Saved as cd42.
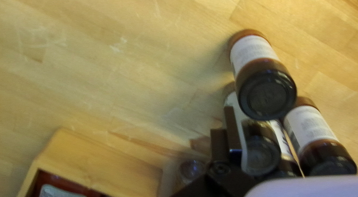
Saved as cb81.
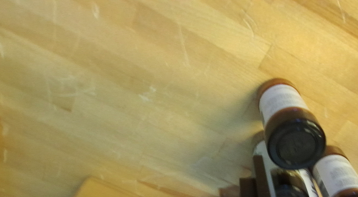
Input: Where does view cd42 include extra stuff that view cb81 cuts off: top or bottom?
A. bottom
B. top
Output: A.
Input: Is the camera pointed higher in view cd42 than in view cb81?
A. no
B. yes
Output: A.
